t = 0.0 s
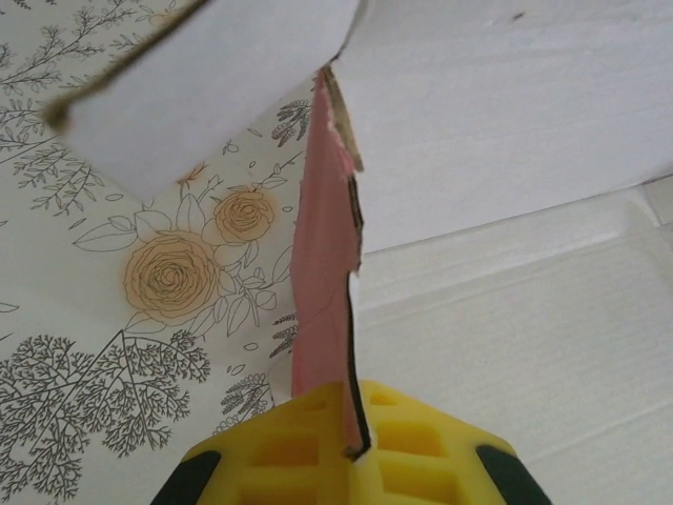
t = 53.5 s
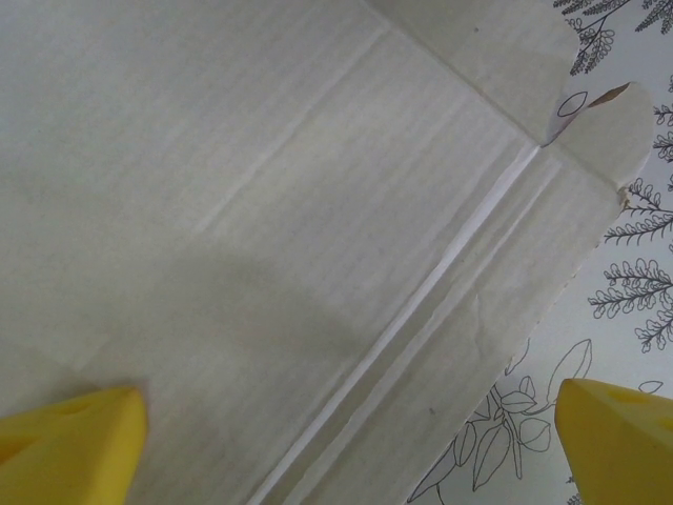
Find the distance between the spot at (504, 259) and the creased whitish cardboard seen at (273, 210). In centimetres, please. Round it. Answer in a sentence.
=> The actual distance between the spot at (504, 259) and the creased whitish cardboard seen at (273, 210) is close to 6 cm.
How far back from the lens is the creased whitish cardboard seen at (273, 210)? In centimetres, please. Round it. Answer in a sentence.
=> The distance between the lens and the creased whitish cardboard seen at (273, 210) is 11 cm.
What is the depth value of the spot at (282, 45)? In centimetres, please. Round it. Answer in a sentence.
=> From where the picture was taken, the spot at (282, 45) is about 11 cm away.
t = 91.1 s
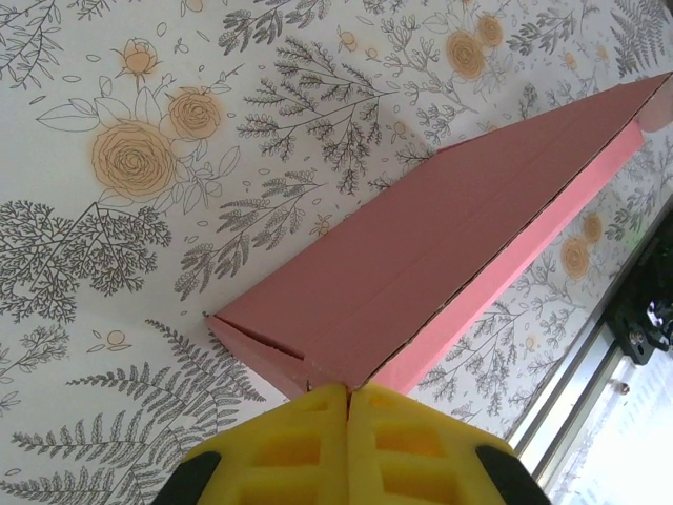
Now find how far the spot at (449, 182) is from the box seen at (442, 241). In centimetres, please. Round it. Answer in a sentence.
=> A straight line from the box seen at (442, 241) to the spot at (449, 182) would be 8 cm long.
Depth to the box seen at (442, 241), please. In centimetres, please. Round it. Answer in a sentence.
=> The box seen at (442, 241) has a depth from the camera of 15 cm.
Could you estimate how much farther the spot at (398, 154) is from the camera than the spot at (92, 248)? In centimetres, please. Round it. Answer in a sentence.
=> Depth-wise, the spot at (398, 154) exceeds the spot at (92, 248) by 9 cm.
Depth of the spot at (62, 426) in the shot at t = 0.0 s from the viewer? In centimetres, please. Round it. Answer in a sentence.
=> The image puts the spot at (62, 426) in the shot at t = 0.0 s at a depth of 15 cm.
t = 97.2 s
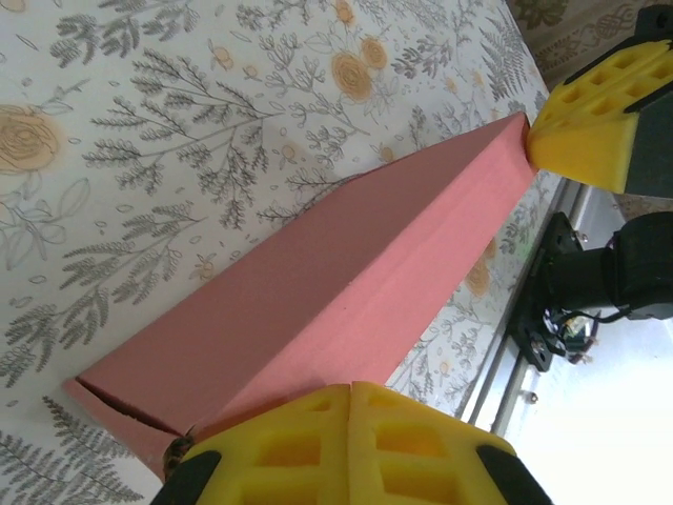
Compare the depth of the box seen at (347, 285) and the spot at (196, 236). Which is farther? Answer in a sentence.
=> Ranking the box seen at (347, 285) and the spot at (196, 236) by depth, the farther comes out as the spot at (196, 236).
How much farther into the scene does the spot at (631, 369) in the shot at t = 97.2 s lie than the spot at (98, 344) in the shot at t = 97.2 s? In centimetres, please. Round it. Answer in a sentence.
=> The front-to-back separation from the spot at (98, 344) in the shot at t = 97.2 s back to the spot at (631, 369) in the shot at t = 97.2 s is 39 cm.
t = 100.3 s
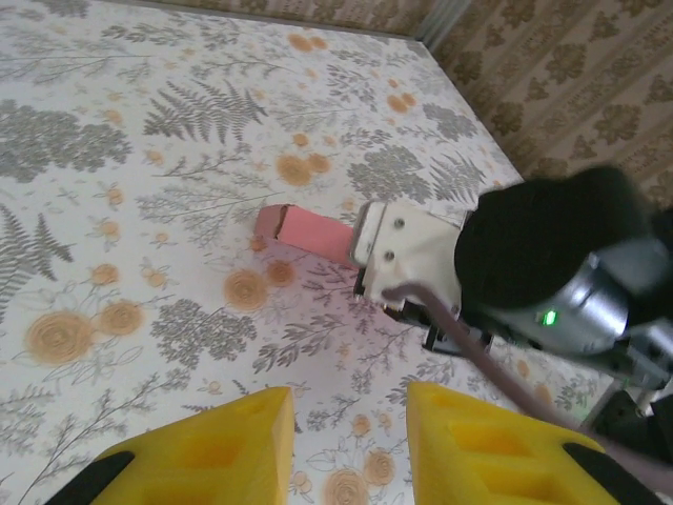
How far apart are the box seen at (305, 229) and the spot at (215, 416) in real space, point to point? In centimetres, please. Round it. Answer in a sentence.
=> From the box seen at (305, 229) to the spot at (215, 416) it is 28 cm.
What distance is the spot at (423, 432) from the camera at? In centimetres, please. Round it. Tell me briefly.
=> The depth of the spot at (423, 432) is 7 cm.
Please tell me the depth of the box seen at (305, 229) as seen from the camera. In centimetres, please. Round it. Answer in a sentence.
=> The box seen at (305, 229) appears at a camera distance of 35 cm.
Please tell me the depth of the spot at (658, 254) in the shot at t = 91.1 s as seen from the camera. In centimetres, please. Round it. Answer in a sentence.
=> Along the camera's viewing axis, the spot at (658, 254) in the shot at t = 91.1 s is 41 cm out.
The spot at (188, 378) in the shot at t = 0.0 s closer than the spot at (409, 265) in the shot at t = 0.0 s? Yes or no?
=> Yes.
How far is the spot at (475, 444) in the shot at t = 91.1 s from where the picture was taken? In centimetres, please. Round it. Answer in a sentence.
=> The spot at (475, 444) in the shot at t = 91.1 s appears at a camera distance of 6 cm.
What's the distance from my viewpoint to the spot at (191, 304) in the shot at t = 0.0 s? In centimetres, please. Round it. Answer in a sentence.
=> The camera is separated from the spot at (191, 304) in the shot at t = 0.0 s by 17 cm.
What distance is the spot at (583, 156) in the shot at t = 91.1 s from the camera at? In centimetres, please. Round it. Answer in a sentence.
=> From the lens, the spot at (583, 156) in the shot at t = 91.1 s is about 15 cm away.
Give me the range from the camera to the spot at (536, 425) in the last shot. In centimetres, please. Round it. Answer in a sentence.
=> The spot at (536, 425) in the last shot is at a depth of 7 cm.
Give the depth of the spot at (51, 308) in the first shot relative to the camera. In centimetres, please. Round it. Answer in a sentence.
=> The estimated depth of the spot at (51, 308) in the first shot from the camera is 16 cm.
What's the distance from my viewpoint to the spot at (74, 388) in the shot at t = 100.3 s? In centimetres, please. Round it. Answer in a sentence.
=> From the lens, the spot at (74, 388) in the shot at t = 100.3 s is about 28 cm away.
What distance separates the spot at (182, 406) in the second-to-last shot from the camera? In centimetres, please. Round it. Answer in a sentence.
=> Along the camera's viewing axis, the spot at (182, 406) in the second-to-last shot is 9 cm out.
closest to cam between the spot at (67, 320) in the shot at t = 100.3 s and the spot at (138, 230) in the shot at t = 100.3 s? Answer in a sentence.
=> In the depth comparison of the spot at (67, 320) in the shot at t = 100.3 s and the spot at (138, 230) in the shot at t = 100.3 s, the closer one is the spot at (67, 320) in the shot at t = 100.3 s.
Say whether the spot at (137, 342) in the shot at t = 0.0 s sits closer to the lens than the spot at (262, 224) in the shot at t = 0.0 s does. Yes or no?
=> Yes.
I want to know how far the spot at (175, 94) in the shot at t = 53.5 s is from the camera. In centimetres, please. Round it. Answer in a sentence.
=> The camera is separated from the spot at (175, 94) in the shot at t = 53.5 s by 11 cm.
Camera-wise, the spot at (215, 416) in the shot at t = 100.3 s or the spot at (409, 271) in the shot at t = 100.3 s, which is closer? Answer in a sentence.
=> Measured from the camera, the closer of the spot at (215, 416) in the shot at t = 100.3 s and the spot at (409, 271) in the shot at t = 100.3 s is the spot at (215, 416) in the shot at t = 100.3 s.
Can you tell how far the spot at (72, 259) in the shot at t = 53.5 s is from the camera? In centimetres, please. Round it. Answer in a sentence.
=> The spot at (72, 259) in the shot at t = 53.5 s sits 10 cm from the camera.
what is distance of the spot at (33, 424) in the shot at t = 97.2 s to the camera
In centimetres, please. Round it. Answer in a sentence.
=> The estimated depth of the spot at (33, 424) in the shot at t = 97.2 s from the camera is 16 cm.
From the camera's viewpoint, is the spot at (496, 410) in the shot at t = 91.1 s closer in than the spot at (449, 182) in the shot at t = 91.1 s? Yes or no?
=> No.
